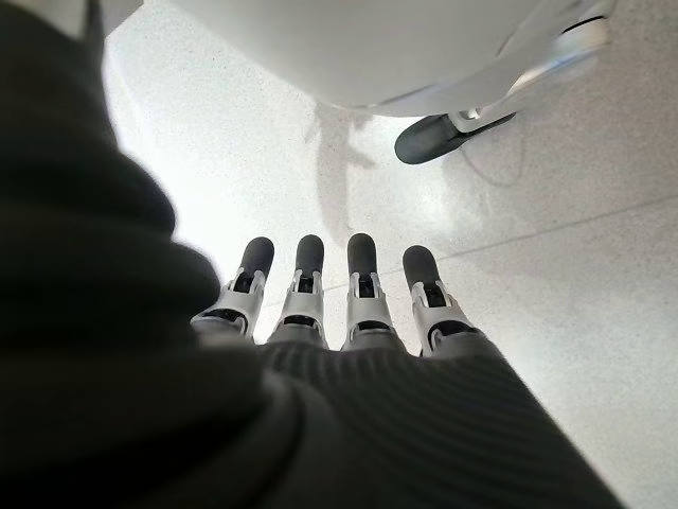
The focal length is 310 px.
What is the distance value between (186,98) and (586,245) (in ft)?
2.106

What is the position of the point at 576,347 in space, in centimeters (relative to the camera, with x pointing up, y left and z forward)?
(-9.3, -27.6, 33.0)

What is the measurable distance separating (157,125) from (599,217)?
0.695 m

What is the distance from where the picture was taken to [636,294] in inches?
11.84

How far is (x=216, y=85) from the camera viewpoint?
57.2 centimetres

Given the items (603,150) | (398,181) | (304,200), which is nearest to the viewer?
(603,150)

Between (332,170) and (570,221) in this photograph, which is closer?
(570,221)

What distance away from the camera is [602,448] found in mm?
333

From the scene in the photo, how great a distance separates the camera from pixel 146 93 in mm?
623

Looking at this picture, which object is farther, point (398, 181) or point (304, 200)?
point (304, 200)

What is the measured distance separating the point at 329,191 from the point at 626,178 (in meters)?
0.351

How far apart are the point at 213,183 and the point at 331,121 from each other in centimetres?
24.9

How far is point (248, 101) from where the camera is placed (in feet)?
1.827

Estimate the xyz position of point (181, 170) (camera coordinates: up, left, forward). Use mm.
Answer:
(169, 252, 618)

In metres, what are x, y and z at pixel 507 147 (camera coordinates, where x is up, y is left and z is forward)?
(0.108, -0.193, 0.313)

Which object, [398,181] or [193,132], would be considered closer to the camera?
[398,181]

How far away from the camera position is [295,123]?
53.1 cm

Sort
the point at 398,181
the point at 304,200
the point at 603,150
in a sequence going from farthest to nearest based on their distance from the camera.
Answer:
the point at 304,200, the point at 398,181, the point at 603,150

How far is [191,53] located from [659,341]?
772mm

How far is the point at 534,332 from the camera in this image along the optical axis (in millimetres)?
340

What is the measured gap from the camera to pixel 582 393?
0.335 metres

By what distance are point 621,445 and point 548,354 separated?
4.90 inches

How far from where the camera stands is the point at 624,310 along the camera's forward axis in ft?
1.011
